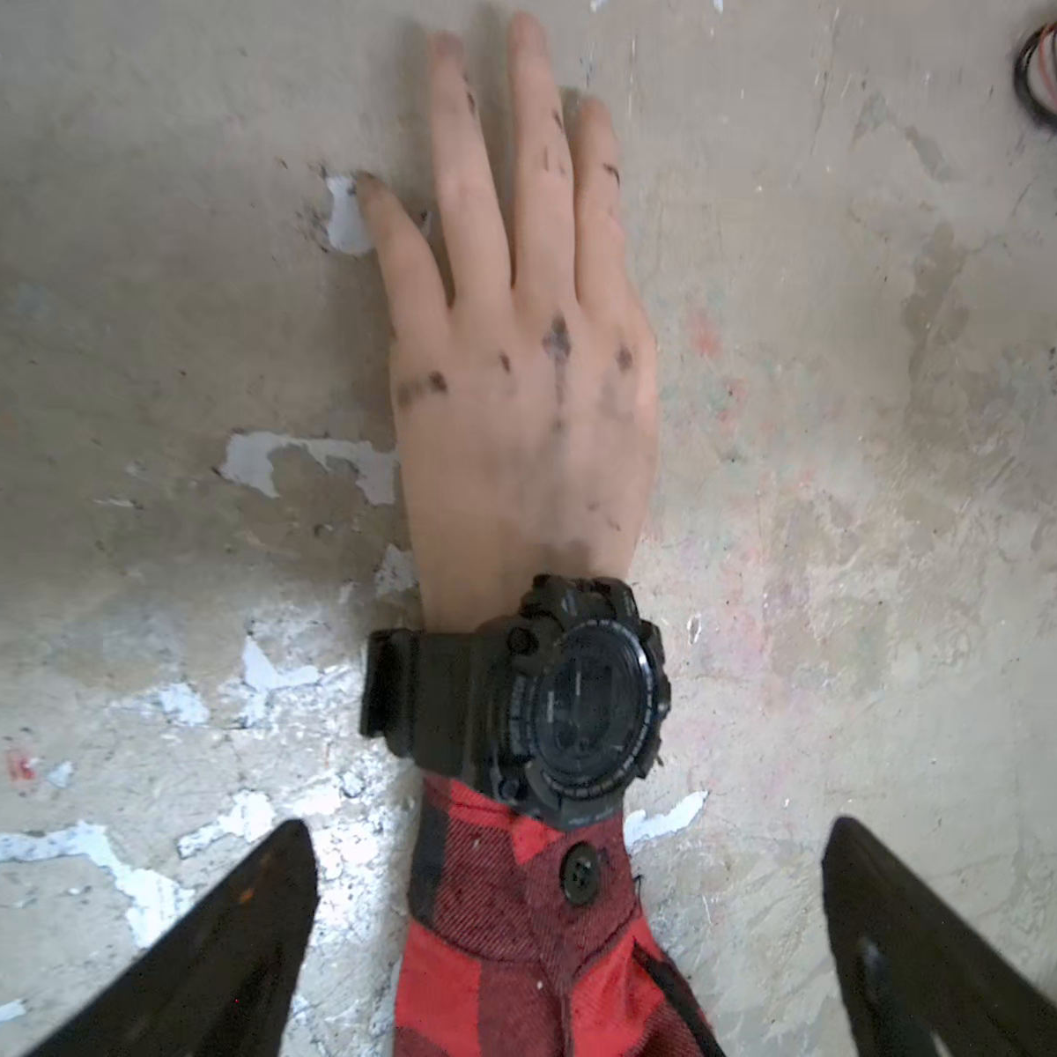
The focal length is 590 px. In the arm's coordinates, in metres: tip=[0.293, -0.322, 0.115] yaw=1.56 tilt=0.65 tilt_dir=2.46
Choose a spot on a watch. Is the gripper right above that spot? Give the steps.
Watch: pixel (562, 706)
Spot straight below the gripper: (506, 774)
Offset right in the image ~ 0.014 m
Offset up in the image ~ 0.011 m
Image right, in the arm's axes = (cos(yaw), sin(yaw)) = (cos(1.56), sin(1.56)) = (0.011, 1.000)
Image up, in the arm's axes = (-sin(yaw), cos(yaw)) = (-1.000, 0.011)
Move = offset right * image right + offset up * image up = 0.014 * (0.011, 1.000) + 0.011 * (-1.000, 0.011) = (-0.011, 0.014) m
Goal = tip + move = (0.293, -0.322) + (-0.011, 0.014) = (0.282, -0.308) m
Length of the move = sqrt((-0.011)**2 + 0.014**2) = 0.018 m
Lined up (within 0.02 m)? 0.018 < 0.02, so yes
